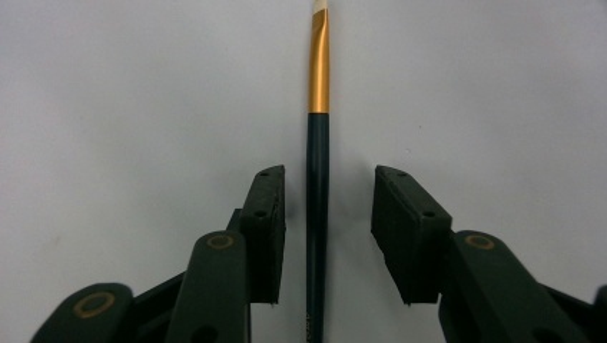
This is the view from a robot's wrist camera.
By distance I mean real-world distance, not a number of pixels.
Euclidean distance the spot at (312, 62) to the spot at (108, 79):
7 centimeters
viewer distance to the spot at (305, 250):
11 centimeters
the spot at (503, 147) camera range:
11 centimeters
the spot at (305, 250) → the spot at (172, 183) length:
5 centimeters
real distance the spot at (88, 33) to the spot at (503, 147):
15 centimeters
